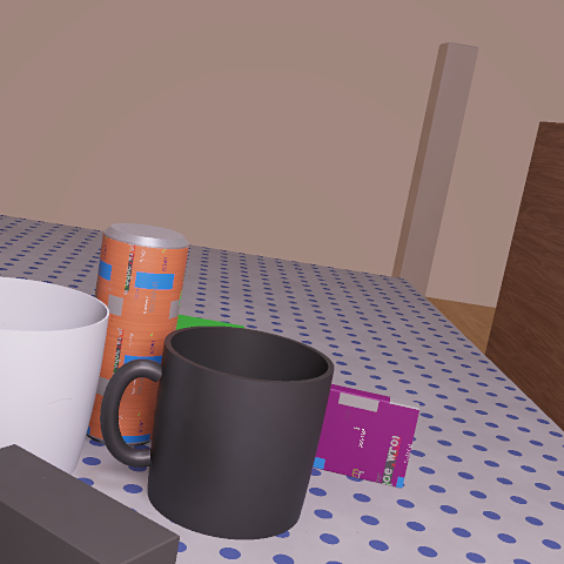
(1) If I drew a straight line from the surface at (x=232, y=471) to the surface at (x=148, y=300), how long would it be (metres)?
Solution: 0.124
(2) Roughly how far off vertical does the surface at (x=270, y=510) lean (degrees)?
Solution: 3
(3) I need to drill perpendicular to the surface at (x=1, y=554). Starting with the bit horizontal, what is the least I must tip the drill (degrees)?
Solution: 0
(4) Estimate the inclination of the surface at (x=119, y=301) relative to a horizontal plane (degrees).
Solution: 90
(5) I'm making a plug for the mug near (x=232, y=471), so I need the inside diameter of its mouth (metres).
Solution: 0.088
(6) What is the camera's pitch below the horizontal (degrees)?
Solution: 12
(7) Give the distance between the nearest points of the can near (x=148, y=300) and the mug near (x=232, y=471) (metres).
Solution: 0.026
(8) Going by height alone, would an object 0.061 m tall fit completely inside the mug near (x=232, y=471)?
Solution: Yes.
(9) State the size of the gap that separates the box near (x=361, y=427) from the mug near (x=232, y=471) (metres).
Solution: 0.026
